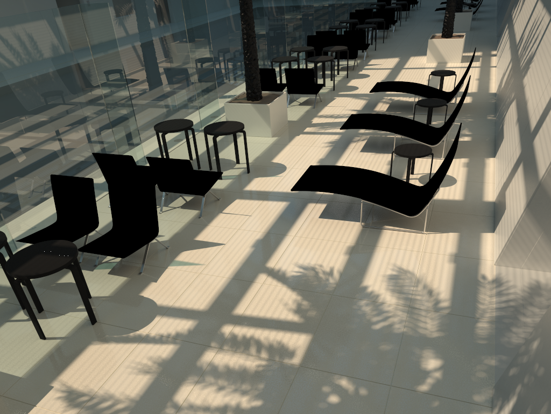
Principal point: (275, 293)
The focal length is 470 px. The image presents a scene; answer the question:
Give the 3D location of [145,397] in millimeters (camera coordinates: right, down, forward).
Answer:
(-1143, 897, 4110)

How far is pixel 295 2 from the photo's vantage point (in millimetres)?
13329

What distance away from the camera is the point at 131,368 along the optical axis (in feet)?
14.5

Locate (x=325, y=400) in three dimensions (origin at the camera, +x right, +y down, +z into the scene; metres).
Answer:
(0.42, 0.89, 3.94)

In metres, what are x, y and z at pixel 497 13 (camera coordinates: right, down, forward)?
(10.01, -12.60, 21.10)

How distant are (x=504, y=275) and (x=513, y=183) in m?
1.41

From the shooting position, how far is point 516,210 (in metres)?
5.20

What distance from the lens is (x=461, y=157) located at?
8.04 metres

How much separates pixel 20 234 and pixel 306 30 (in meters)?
12.8

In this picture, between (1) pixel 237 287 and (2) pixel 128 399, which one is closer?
(2) pixel 128 399

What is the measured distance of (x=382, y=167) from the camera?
7.93m

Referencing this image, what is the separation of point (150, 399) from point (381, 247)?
336 centimetres

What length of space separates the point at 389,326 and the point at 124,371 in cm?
259

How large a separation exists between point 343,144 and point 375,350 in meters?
5.71

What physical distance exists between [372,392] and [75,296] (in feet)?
11.7

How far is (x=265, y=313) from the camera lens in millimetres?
4944

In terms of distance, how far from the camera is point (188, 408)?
3.98 metres

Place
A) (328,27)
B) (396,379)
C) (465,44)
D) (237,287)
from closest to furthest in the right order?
(396,379) < (237,287) < (465,44) < (328,27)

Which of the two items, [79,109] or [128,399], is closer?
[128,399]

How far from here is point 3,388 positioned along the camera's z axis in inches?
170

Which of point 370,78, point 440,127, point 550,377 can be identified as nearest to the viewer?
point 550,377

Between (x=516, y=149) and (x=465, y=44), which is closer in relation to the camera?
(x=516, y=149)

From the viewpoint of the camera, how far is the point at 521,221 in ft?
16.3
